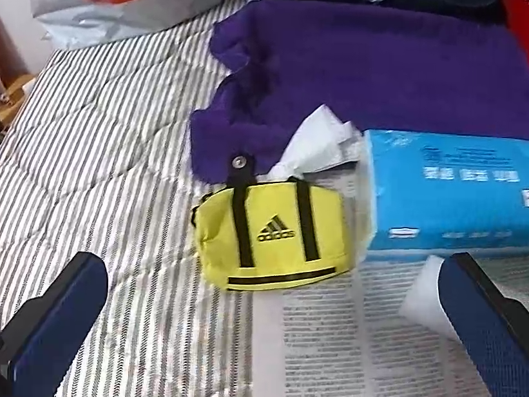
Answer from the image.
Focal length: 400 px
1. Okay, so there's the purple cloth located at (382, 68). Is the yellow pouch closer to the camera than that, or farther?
closer
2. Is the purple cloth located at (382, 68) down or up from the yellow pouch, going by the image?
up
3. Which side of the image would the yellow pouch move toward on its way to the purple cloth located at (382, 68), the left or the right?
right
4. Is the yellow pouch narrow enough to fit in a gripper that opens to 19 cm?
yes
